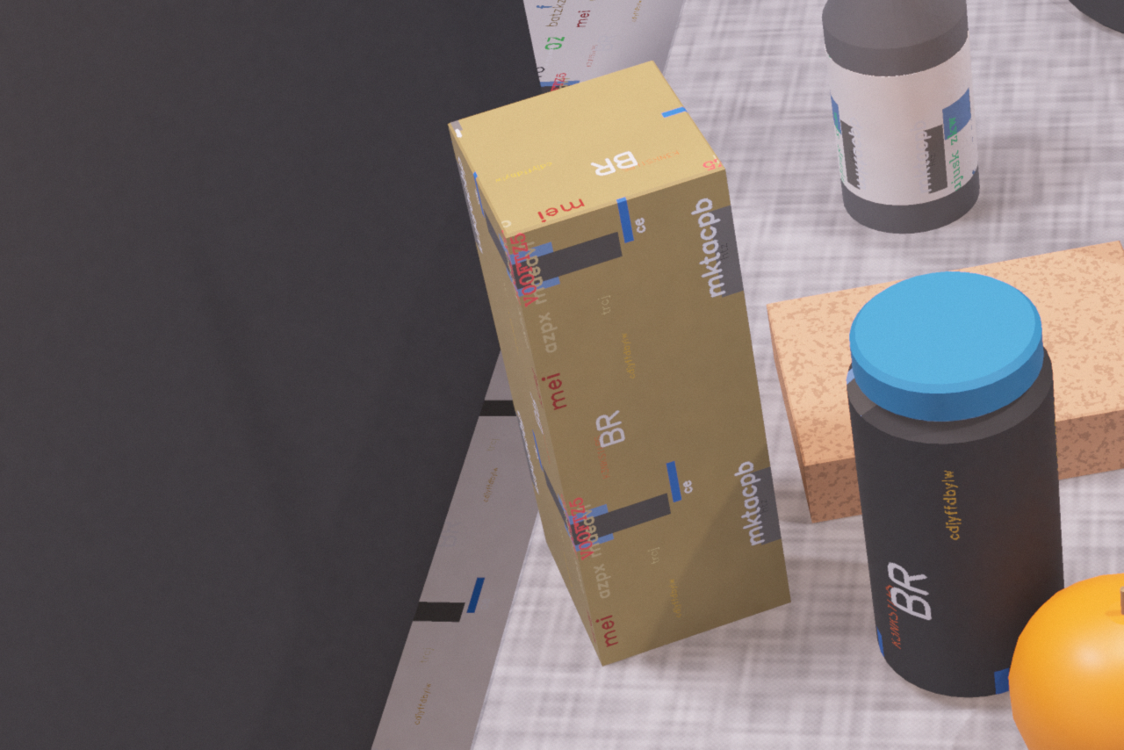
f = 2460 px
Q1. Quick one: depth of the jar @ column 954, row 475 in metres?
A1. 0.756 m

Q2. Quick one: depth of the box @ column 627, row 356 in metres?
A2. 0.787 m

Q3. Quick one: depth of the spot at column 564, row 436 in metres?
A3. 0.799 m

Q4. Quick one: depth of the spot at column 525, row 341 in metres?
A4. 0.782 m

Q5. Quick one: depth of the spot at column 1059, row 638 in metres?
A5. 0.756 m

Q6. Quick one: depth of the spot at column 357, row 100 in metres?
A6. 1.698 m

Q7. Estimate how far the spot at column 947, row 56 lies from the jar @ column 954, row 475 in the physical scene. Use metres.
A7. 0.278 m

